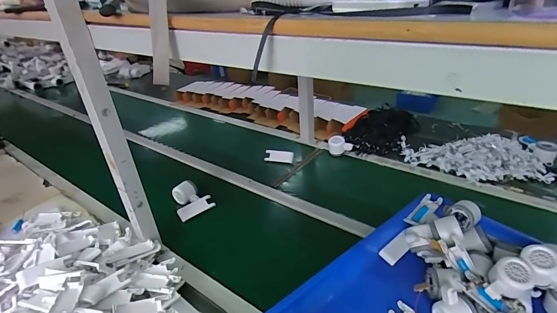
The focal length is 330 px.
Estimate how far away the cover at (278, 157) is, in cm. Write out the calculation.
Endpoints: (264, 158), (293, 161)
True span ~ 10.3 cm
Apparent span = sqrt((293 - 264)**2 + (161 - 158)**2) = 29 px
Distance = focal length * true span / apparent span = 330 * 10.3 / 29 = 117.2 cm
